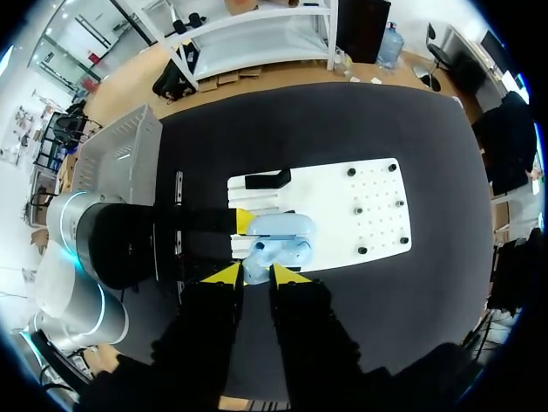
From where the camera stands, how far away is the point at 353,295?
0.817ft

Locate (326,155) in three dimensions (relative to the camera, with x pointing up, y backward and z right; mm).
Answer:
(81, -287, 86)

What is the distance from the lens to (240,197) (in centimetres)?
28.7

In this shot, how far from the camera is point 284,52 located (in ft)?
3.41

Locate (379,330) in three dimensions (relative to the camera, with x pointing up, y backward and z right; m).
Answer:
(-0.221, -0.231, 0.191)

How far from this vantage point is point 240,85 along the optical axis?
1.19 meters

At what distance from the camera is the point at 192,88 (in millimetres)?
1195

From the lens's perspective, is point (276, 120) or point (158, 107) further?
point (158, 107)

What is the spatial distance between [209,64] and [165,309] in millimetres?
1635

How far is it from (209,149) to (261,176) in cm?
12.8

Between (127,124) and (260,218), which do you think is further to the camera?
(127,124)

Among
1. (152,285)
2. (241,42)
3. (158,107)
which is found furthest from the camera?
(158,107)

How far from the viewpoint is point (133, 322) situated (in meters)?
0.28

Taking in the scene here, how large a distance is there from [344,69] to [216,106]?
1285 millimetres

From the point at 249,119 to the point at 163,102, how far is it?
1606 millimetres

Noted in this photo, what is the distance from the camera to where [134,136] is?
0.34 metres

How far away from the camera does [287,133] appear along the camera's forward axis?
11.83 inches

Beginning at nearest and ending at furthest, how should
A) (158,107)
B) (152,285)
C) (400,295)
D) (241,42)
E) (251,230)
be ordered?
(251,230) → (400,295) → (152,285) → (241,42) → (158,107)

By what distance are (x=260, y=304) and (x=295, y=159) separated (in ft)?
0.79

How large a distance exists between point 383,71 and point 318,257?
1.73m

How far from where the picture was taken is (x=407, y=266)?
9.55 inches

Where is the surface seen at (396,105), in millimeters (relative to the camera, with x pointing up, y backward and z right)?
(210, -285, 268)

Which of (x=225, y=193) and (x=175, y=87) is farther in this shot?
(x=175, y=87)
